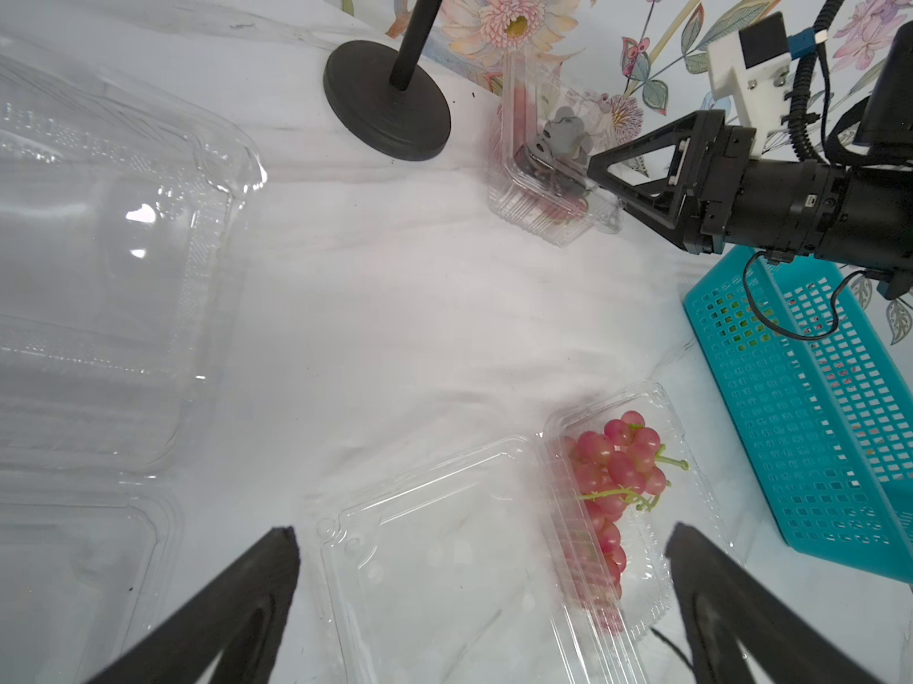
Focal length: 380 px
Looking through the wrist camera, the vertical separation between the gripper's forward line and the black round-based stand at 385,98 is 4.2 inches up.
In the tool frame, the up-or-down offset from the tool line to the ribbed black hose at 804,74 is 4.6 inches up.
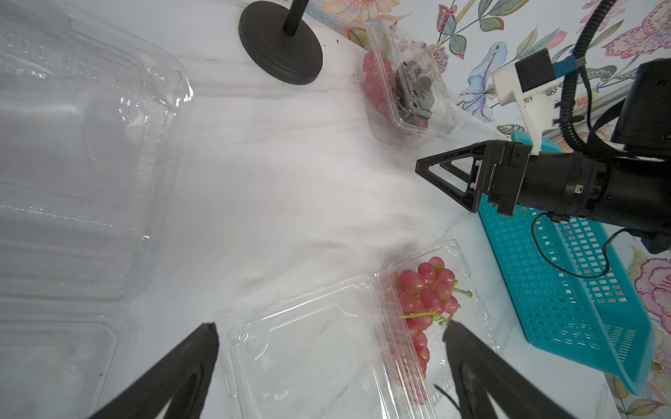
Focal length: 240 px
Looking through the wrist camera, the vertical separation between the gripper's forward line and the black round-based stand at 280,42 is 4.9 inches up.
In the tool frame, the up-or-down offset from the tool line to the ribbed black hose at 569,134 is 1.7 inches up.
